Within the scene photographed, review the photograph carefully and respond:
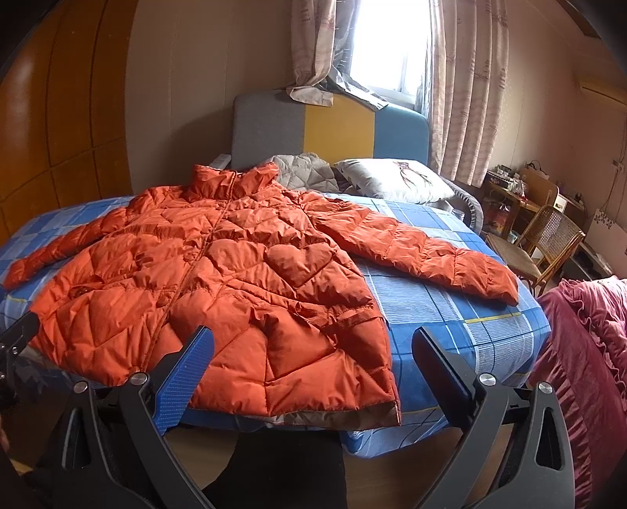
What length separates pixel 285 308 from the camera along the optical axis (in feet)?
0.89

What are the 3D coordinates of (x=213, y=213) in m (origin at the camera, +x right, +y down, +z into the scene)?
(-0.204, -0.102, 0.453)

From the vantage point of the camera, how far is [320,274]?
311 millimetres

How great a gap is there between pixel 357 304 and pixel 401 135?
1.26 m

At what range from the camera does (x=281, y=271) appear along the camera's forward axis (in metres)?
0.32

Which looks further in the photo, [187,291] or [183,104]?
[183,104]

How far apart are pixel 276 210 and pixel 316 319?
0.989ft

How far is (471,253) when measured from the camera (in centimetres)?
41.9

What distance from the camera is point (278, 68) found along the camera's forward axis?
1.09m

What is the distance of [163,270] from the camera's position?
0.28 m

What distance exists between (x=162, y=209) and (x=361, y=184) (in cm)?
73.3

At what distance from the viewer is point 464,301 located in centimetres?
35.2

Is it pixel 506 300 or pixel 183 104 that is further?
pixel 183 104

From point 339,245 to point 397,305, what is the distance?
0.487 feet

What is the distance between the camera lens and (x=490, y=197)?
1445mm

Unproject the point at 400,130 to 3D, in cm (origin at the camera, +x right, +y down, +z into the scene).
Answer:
(48.6, -74.4, 114.4)

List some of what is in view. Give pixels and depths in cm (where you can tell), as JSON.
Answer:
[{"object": "blanket", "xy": [588, 352]}, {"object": "headboard", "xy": [329, 129], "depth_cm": 110.0}, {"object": "bed sheet", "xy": [451, 305], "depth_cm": 34.1}]

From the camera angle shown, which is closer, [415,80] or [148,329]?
[148,329]
